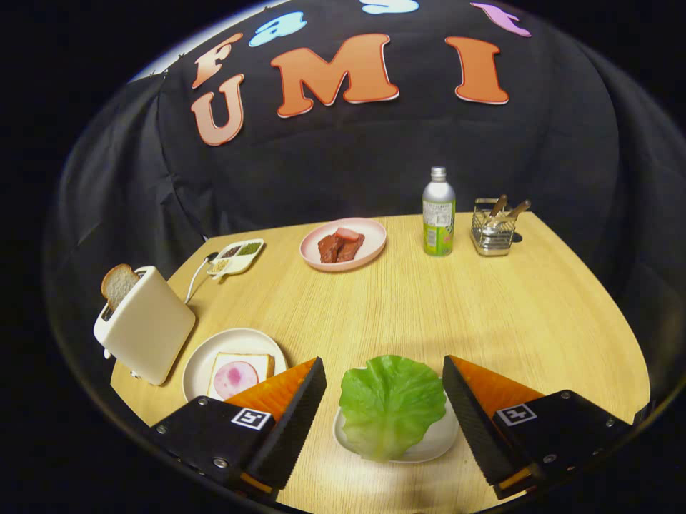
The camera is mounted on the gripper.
### What depth does the camera see the lettuce leaf at (389,403) at, in cm? Just the number.
14.9

### What depth does the camera see pixel (525,334) at, in cm? Just the number.
23.6

### What depth does the camera see pixel (325,108) at, in cm? Just the number.
54.8

### What depth does the camera see pixel (254,296) at, in cm? Just the number.
46.9

